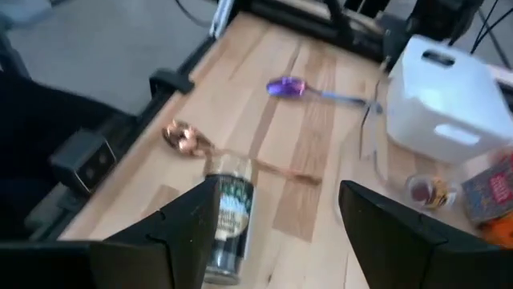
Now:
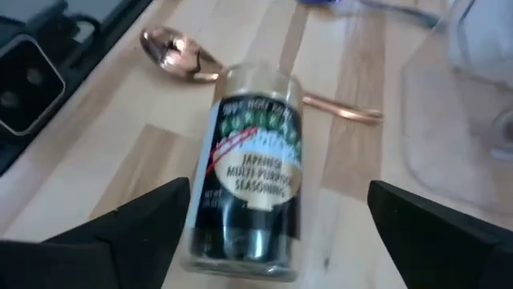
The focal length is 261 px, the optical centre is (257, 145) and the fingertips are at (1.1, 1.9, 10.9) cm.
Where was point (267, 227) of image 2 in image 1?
[224, 249]
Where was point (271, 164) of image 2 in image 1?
[228, 214]
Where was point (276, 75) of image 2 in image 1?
[238, 161]
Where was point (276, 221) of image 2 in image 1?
[229, 246]
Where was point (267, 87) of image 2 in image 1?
[232, 170]
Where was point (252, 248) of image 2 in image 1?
[216, 259]
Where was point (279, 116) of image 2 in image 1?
[236, 186]
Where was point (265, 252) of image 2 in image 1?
[223, 262]
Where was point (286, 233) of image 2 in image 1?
[235, 253]
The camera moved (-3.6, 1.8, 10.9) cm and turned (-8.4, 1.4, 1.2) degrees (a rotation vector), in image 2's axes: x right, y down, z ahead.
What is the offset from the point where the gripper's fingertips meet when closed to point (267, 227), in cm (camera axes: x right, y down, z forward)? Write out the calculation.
In image 1: (224, 249)
Lens distortion: small
Without the rotation = (224, 249) rotated by (8.4, -1.4, -1.2) degrees = (221, 208)
Parallax in x = 221 - 267 = -46 px
Pixels from centre = 221 - 257 = -36 px
Depth = (focal length * move right - pixels from centre * move ahead) / parallax = (261 * (-3.6) - (-36) * 10.9) / (-46) = (-939.6 - (-392.4)) / (-46) = -547.2 / (-46) = 11.9 cm
Right of the camera = (x - centre x) * depth / focal length = (267 - 257) * 11.9 / 261 = 0.5 cm
Down from the camera = (y - centre y) * depth / focal length = (227 - 145) * 11.9 / 261 = 3.7 cm
From the fingertips = (right, down, depth) - fingertips = (0.5, 3.7, 11.9) - (1.1, 1.9, 10.9) = (-0.6, 1.8, 1.0) cm
Between the fingers? no
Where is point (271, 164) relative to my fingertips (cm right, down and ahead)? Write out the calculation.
In image 1: (228, 214)
Lens distortion: small
Without the rotation = (228, 214) rotated by (8.4, -1.4, -1.2) degrees = (223, 175)
Parallax in x = 223 - 271 = -48 px
Pixels from centre = 223 - 257 = -34 px
Depth = (focal length * move right - pixels from centre * move ahead) / parallax = (261 * (-3.6) - (-34) * 10.9) / (-48) = (-939.6 - (-370.6)) / (-48) = -569 / (-48) = 11.9 cm
Right of the camera = (x - centre x) * depth / focal length = (271 - 257) * 11.9 / 261 = 0.6 cm
Down from the camera = (y - centre y) * depth / focal length = (164 - 145) * 11.9 / 261 = 0.9 cm
From the fingertips = (right, down, depth) - fingertips = (0.6, 0.9, 11.9) - (1.1, 1.9, 10.9) = (-0.5, -1.0, 1.0) cm
Between the fingers? maybe
